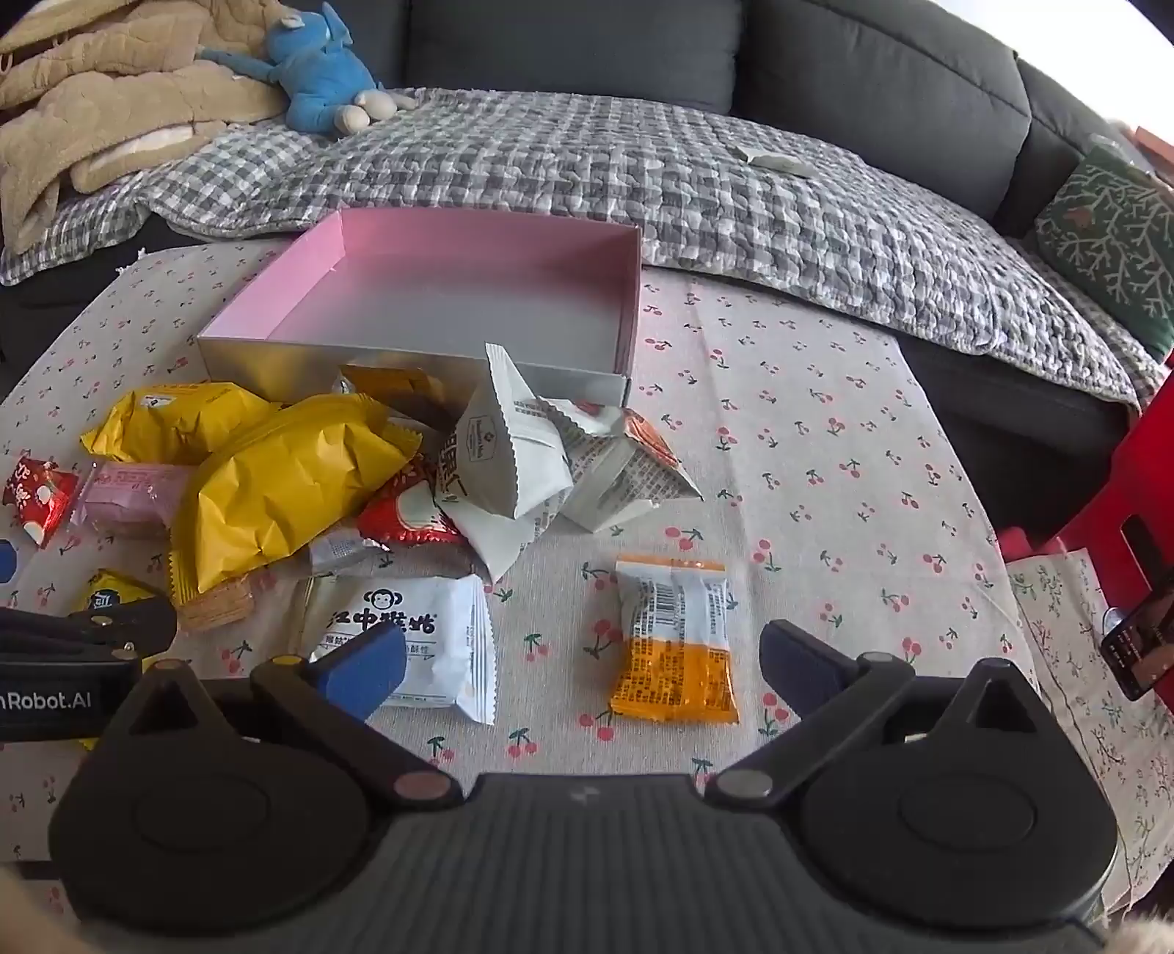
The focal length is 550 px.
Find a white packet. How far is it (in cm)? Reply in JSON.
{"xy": [625, 472], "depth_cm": 21.5}
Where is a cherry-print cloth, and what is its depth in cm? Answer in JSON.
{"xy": [841, 514], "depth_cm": 27.8}
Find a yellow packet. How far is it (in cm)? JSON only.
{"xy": [165, 422], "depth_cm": 22.2}
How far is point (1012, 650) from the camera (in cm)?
22.9
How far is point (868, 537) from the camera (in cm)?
27.0
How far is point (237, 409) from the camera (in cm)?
25.0
